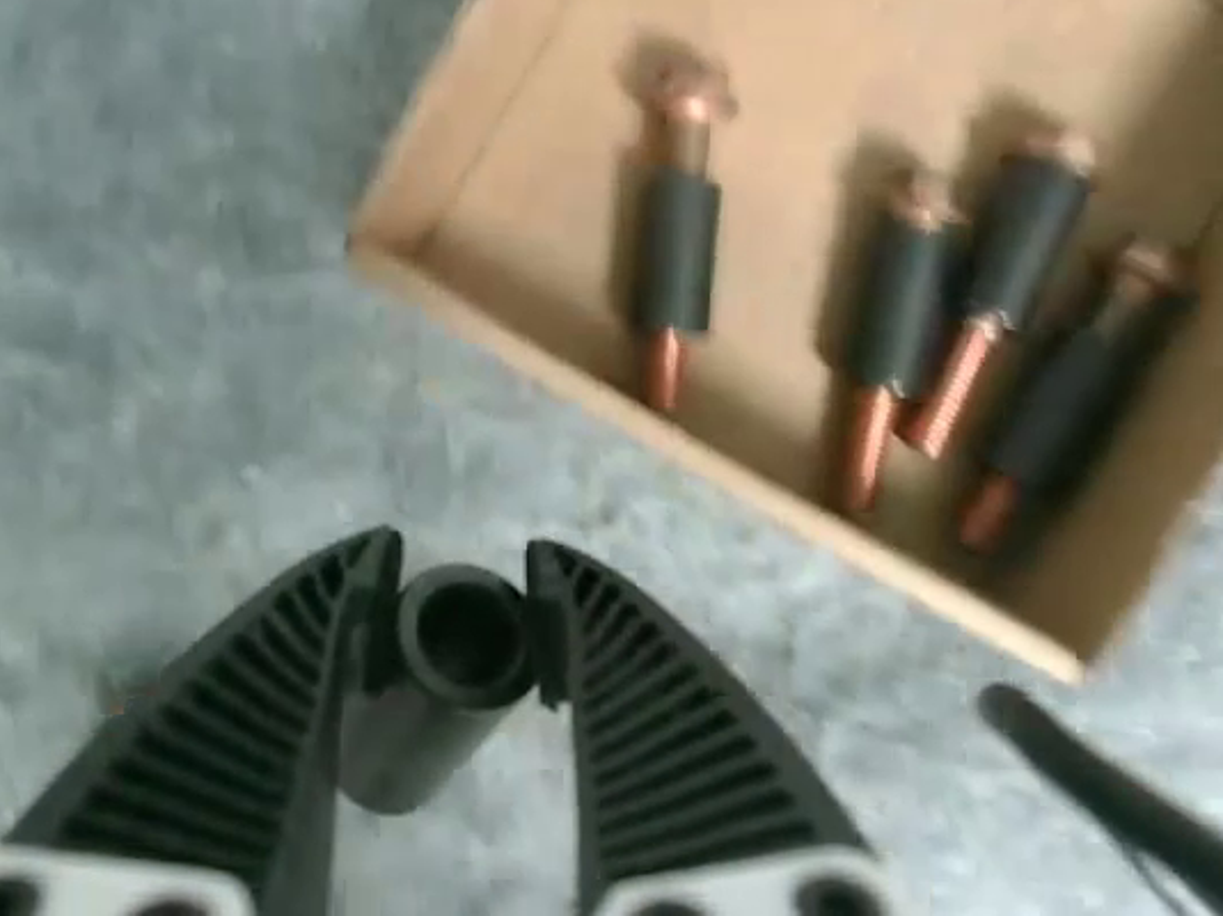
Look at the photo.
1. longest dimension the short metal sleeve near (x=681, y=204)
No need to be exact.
I make the short metal sleeve near (x=681, y=204) about 3 cm.
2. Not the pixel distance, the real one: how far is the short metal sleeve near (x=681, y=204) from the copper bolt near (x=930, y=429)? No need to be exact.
I get 7 cm.
